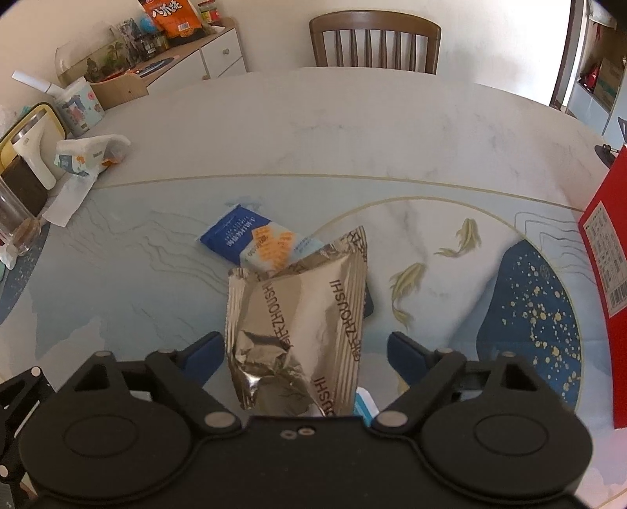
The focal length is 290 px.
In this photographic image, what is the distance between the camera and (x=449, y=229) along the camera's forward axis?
216 mm

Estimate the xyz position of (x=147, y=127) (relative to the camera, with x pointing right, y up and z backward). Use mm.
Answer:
(-267, 235, -397)

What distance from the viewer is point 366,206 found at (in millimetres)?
238

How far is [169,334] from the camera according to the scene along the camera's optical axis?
19.6cm

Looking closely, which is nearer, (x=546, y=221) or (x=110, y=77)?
(x=546, y=221)

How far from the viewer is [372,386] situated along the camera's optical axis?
0.163 meters

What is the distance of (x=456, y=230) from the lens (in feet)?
0.705

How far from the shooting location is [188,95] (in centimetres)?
44.6

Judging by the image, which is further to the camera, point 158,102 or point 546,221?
point 158,102

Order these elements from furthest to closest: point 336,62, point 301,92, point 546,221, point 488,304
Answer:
point 336,62
point 301,92
point 546,221
point 488,304

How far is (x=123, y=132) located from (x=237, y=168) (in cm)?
32.6

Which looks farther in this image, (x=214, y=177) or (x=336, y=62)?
(x=336, y=62)

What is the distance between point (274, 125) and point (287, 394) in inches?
12.03

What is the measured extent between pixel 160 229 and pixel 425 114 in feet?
1.104

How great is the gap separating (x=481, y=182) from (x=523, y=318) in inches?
5.61

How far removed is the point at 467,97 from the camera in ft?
1.114

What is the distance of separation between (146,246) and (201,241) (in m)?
0.062

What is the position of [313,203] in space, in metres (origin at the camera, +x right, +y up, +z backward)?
(0.006, 0.055, -0.247)

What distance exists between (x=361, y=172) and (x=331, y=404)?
0.691ft

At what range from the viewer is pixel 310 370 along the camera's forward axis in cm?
12.9

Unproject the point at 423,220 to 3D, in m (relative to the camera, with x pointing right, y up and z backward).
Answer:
(0.095, 0.039, -0.224)

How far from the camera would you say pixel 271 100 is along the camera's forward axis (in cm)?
37.0

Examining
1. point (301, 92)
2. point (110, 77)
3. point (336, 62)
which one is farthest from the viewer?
point (336, 62)
